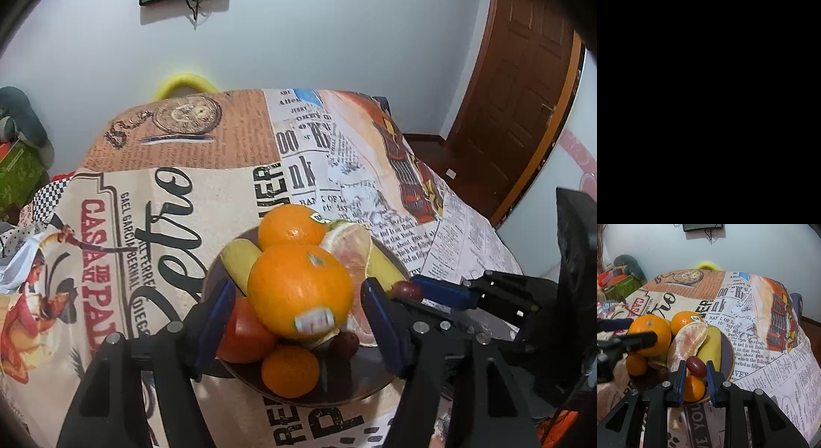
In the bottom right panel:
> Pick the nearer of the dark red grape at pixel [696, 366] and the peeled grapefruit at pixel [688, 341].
dark red grape
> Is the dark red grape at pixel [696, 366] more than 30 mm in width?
No.
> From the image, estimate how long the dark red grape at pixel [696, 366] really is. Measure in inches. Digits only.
1.1
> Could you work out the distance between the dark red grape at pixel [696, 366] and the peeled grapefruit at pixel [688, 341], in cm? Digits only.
5.4
